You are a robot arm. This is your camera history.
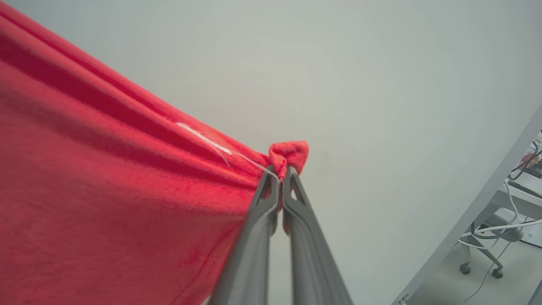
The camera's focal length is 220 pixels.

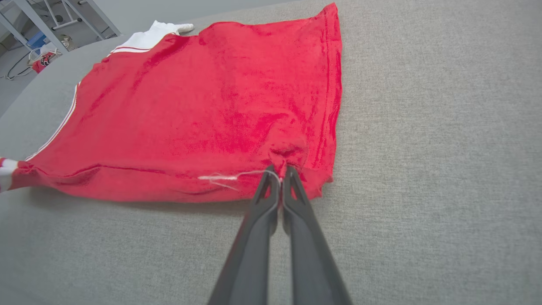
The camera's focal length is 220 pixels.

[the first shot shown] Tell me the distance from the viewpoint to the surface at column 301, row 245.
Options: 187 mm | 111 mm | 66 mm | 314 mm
66 mm
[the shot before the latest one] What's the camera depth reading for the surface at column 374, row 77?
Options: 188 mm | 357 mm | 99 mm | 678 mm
357 mm
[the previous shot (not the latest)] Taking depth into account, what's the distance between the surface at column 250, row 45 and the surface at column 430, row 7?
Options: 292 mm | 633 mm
292 mm
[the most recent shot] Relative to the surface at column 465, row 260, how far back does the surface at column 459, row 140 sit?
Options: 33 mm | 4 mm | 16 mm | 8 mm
33 mm
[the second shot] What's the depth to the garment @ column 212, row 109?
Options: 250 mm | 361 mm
250 mm
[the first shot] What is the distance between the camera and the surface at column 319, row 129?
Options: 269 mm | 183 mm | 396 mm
396 mm
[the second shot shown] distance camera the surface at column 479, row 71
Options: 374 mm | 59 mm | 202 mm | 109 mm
202 mm
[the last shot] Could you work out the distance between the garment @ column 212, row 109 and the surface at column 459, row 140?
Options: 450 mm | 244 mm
244 mm
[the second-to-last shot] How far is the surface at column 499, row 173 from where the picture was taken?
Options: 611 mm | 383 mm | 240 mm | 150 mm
383 mm
